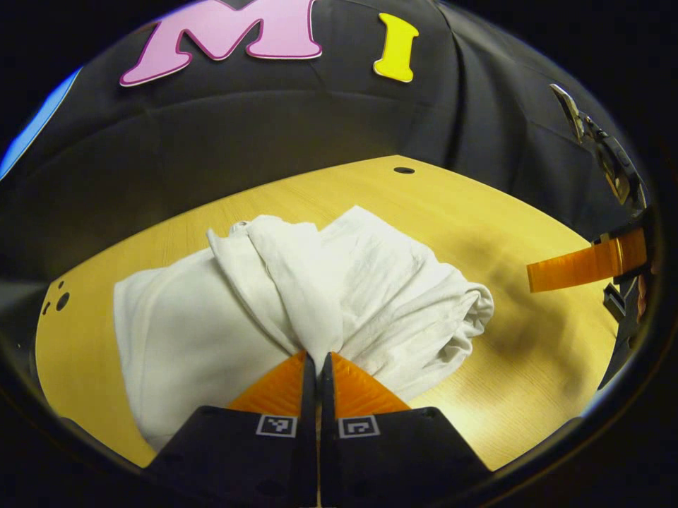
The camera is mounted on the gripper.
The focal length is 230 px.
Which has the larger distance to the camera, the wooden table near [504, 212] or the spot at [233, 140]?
wooden table near [504, 212]
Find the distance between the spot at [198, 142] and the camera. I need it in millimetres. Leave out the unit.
292
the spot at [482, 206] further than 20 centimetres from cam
Yes.
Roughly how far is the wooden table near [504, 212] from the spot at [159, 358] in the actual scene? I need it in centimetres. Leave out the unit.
59.7
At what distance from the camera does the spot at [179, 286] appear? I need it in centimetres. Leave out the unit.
13.8
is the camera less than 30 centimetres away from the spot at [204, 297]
Yes.
